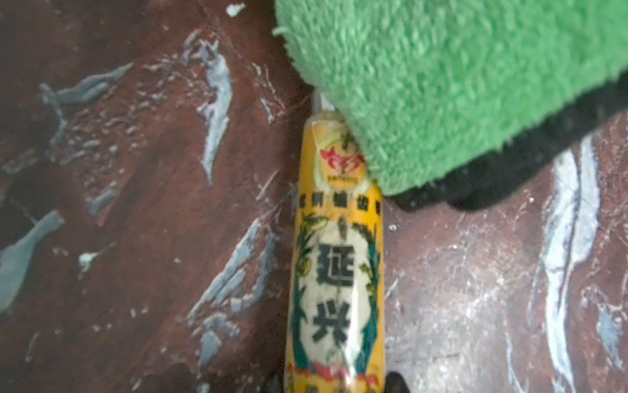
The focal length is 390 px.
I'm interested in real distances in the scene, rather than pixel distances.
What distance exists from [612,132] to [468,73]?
0.328ft

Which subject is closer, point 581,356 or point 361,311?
point 361,311

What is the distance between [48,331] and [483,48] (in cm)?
11.2

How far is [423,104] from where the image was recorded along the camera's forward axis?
0.226 feet

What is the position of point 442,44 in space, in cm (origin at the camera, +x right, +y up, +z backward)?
(2.1, 2.3, -6.1)

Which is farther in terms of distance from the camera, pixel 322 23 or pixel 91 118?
pixel 91 118

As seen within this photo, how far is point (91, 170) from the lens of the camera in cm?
10.6

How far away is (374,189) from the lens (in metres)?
0.093

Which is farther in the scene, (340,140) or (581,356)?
(581,356)

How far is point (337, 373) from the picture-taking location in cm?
8.2

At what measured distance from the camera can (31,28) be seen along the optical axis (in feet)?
0.356

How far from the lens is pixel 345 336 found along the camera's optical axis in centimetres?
8.4

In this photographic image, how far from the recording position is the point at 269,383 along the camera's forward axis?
8.7cm

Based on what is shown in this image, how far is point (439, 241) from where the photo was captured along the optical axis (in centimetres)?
11.4

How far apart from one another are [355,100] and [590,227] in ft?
0.305

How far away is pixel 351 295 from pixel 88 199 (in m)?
0.072

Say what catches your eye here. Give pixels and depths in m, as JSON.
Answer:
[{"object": "green rag", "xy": [471, 16], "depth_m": 0.057}, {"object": "small sickle", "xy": [335, 289], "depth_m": 0.086}]

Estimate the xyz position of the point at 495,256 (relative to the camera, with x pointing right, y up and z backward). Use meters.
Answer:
(0.054, -0.016, -0.116)
